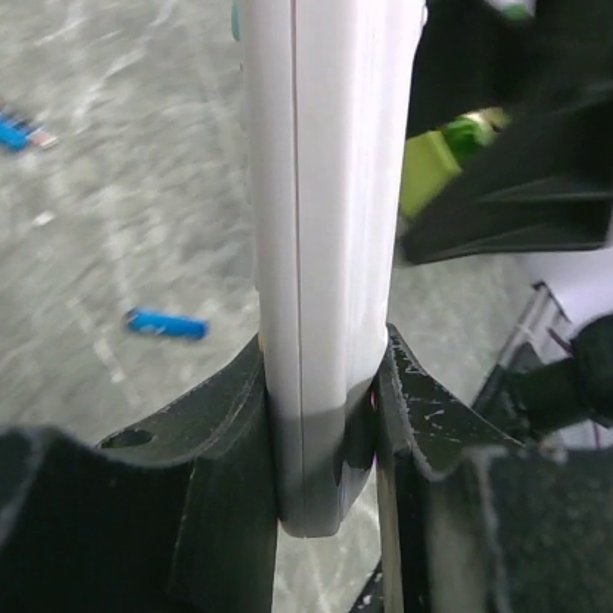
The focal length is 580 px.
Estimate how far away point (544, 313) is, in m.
0.77
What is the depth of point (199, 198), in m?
0.37
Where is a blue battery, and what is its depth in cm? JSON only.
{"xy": [149, 321], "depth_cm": 28.9}
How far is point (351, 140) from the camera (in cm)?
6.8
